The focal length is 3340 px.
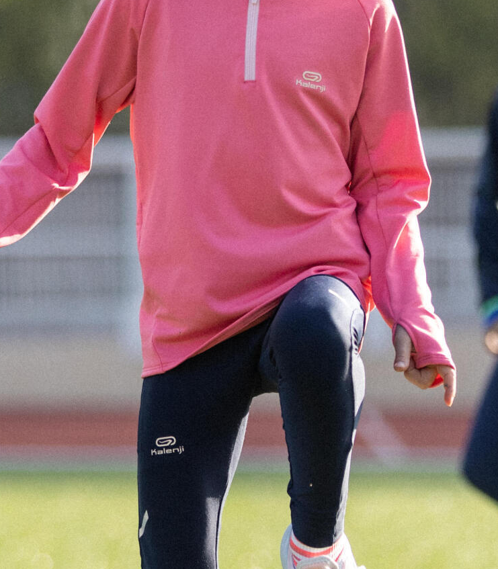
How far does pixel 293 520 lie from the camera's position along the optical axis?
5.10 meters

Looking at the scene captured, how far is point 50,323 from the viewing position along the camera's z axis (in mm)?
27989

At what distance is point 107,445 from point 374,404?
3.78 metres

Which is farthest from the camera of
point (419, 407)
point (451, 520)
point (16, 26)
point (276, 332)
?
point (16, 26)

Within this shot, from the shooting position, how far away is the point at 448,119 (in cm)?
4426

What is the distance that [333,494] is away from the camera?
504 centimetres

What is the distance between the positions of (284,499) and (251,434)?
721 centimetres

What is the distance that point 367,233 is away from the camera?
17.5 feet

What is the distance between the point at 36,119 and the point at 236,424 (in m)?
0.61

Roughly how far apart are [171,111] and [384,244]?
0.40 meters

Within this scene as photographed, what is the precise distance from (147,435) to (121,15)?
68 centimetres

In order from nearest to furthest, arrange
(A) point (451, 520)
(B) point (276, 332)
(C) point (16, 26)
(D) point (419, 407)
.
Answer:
(B) point (276, 332) → (A) point (451, 520) → (D) point (419, 407) → (C) point (16, 26)

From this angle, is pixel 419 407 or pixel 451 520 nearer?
pixel 451 520

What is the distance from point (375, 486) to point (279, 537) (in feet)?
11.9

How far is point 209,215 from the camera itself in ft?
16.8

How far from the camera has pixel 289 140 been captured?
5.11 metres

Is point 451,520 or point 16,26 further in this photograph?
point 16,26

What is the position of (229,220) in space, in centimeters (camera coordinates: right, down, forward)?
(-3, -10, 512)

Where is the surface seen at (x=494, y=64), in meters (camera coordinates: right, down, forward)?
(3.18, -2.85, 43.28)

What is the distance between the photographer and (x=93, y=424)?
2538cm

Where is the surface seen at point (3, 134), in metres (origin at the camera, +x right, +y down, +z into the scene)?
(-3.38, -2.07, 45.83)

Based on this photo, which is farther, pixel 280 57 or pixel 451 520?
pixel 451 520

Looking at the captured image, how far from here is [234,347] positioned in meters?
5.17
